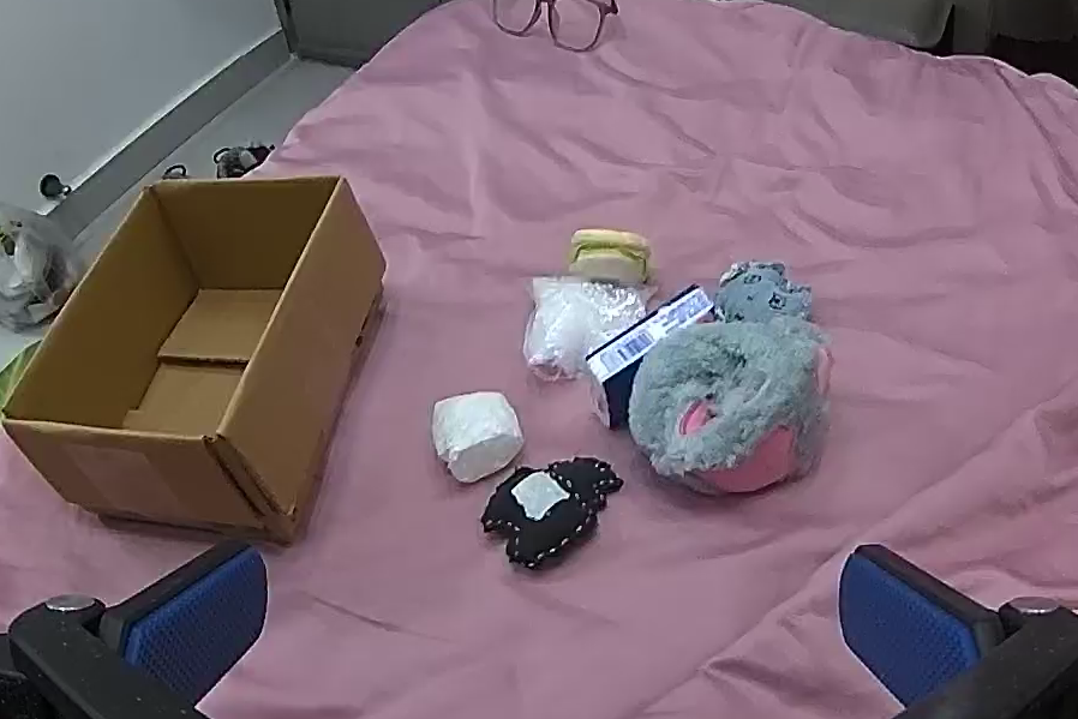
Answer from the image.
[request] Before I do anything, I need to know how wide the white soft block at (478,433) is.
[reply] 48 millimeters
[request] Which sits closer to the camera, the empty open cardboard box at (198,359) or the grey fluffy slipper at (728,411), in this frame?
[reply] the grey fluffy slipper
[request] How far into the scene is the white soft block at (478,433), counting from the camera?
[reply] 458 millimeters
